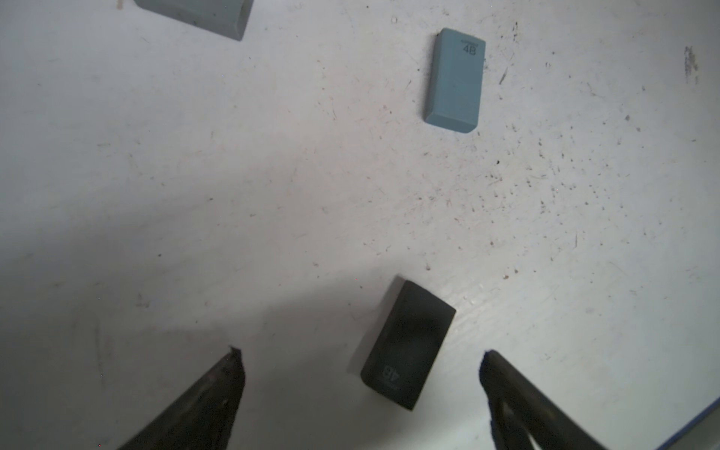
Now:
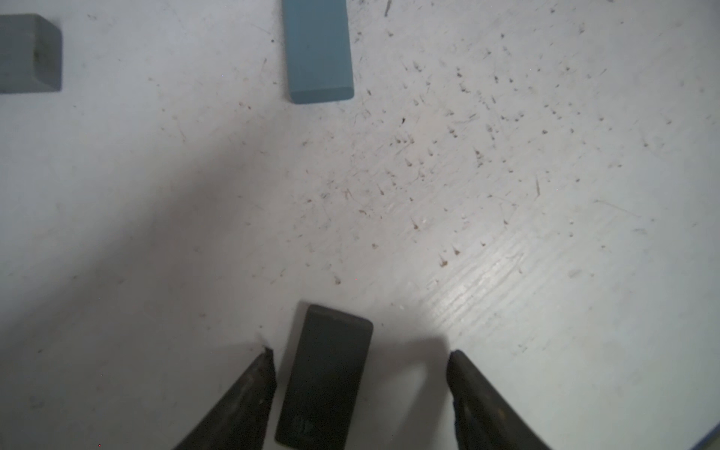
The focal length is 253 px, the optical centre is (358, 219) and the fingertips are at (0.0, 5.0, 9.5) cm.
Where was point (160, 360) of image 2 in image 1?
[270, 293]
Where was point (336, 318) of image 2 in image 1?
[429, 296]
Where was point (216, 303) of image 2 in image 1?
[329, 258]
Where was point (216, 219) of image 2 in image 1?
[345, 189]
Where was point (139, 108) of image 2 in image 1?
[304, 80]
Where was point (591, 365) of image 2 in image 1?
[589, 382]
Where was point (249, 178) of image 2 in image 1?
[378, 166]
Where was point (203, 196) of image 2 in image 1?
[339, 167]
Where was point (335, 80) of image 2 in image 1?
[466, 117]
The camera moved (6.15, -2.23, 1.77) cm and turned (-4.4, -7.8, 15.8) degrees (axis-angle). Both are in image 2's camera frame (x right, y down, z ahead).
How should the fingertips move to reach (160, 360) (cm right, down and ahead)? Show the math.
Match in image 1: (270, 293)
Lens distortion: small
With the camera's turn undone = (270, 293) rotated by (4.4, 7.8, -15.8) degrees = (327, 286)
Parallax in x = 327 − 160 = 167 px
Pixels from centre = 327 − 358 = -31 px
Depth = (focal length × move right − pixels from centre × move ahead) / parallax = (253 × 6.15 − (-31) × 1.77) / 167 = (1555.95 − (-54.87)) / 167 = 1610.82 / 167 = 9.6 cm
Right of the camera ≈ -7.6 cm
Down from the camera ≈ 5.1 cm
Offset = (right, down, depth) − fingertips = (-7.6, 5.1, 9.6) − (0.0, 5.0, 9.5) = (-7.6, 0.1, 0.1) cm
Would closing now pinch that exact spot? no
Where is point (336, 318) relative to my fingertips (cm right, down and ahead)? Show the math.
Match in image 1: (429, 296)
Lens distortion: small
With the camera's turn undone = (429, 296) rotated by (4.4, 7.8, -15.8) degrees = (483, 251)
Parallax in x = 483 − 336 = 147 px
Pixels from centre = 483 − 358 = 125 px
Depth = (focal length × move right − pixels from centre × move ahead) / parallax = (253 × 6.15 − 125 × 1.77) / 147 = (1555.95 − 221.25) / 147 = 1334.7 / 147 = 9.1 cm
Right of the camera ≈ -0.8 cm
Down from the camera ≈ 3.3 cm
Offset = (right, down, depth) − fingertips = (-0.8, 3.3, 9.1) − (0.0, 5.0, 9.5) = (-0.8, -1.7, -0.4) cm
Would closing now pinch that exact spot? maybe
